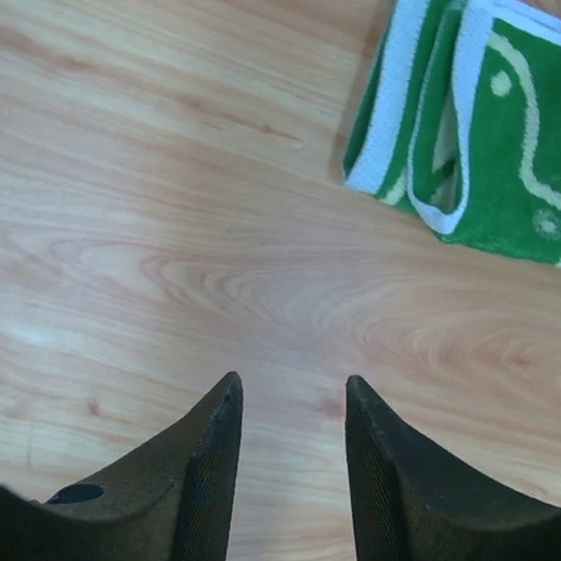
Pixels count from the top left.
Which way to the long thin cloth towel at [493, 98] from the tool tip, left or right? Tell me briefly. The long thin cloth towel at [493, 98]? right.
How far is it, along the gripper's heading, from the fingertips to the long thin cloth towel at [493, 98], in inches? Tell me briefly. 7.7 inches along the approach axis.
